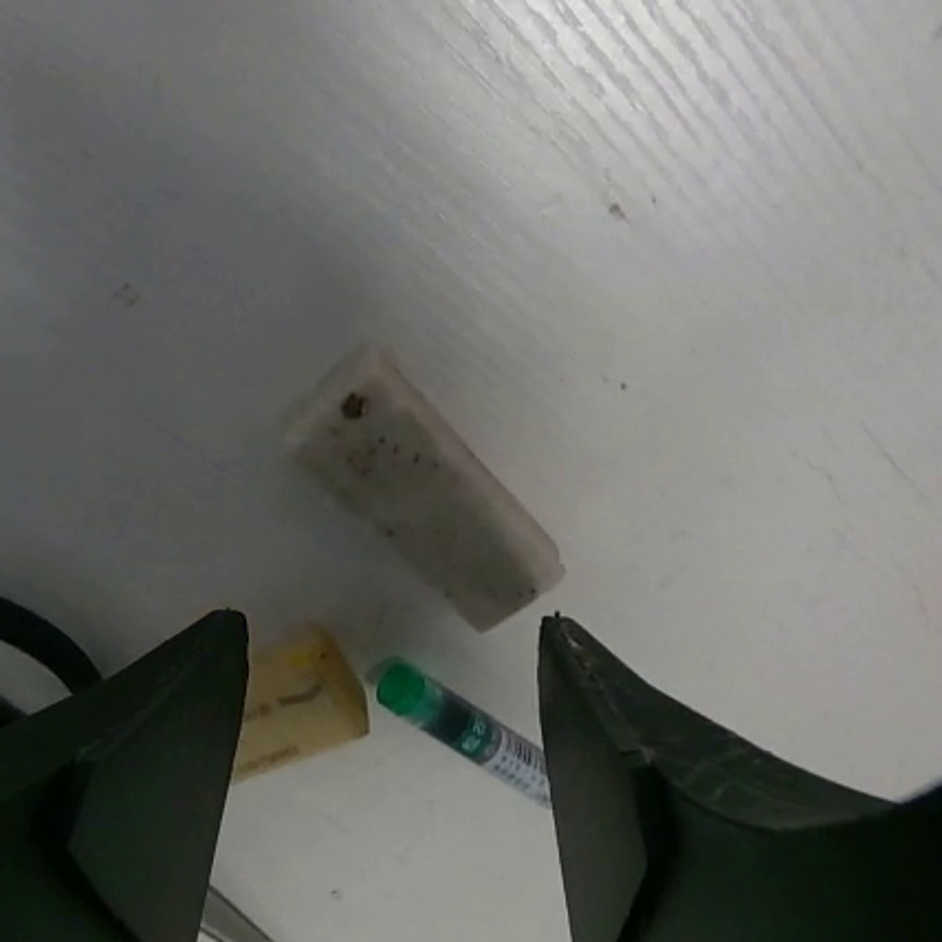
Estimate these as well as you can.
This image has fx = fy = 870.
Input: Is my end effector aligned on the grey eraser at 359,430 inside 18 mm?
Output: no
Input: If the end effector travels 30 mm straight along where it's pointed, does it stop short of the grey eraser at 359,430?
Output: no
